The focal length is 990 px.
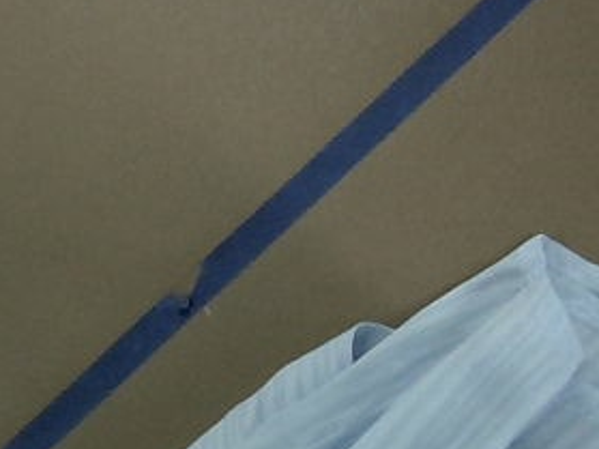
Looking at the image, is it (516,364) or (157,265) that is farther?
(157,265)

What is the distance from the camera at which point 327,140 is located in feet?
0.89

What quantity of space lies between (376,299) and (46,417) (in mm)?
97

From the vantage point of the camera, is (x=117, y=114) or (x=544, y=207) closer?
(x=544, y=207)

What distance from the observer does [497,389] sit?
9.94 inches

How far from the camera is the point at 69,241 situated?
0.28 m

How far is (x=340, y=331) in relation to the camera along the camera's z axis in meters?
0.26

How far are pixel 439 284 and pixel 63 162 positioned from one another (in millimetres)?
112

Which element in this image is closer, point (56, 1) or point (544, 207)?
point (544, 207)

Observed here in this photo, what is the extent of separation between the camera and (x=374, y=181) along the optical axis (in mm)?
269

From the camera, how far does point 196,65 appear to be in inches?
11.10

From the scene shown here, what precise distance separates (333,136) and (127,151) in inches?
2.31

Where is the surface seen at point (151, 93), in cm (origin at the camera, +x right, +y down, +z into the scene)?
(-4.2, -3.7, 28.2)

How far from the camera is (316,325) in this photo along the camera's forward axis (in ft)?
0.87

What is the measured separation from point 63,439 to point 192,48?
0.12 meters

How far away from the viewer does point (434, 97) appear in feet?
0.89

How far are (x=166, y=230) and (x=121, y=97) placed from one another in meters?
0.04

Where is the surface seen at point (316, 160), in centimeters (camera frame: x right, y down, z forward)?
(0.5, -1.7, 27.2)

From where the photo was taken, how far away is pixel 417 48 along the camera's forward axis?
0.895ft

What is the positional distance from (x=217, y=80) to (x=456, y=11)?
67mm

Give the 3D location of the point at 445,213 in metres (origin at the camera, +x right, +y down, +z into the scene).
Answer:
(0.038, -0.003, 0.265)
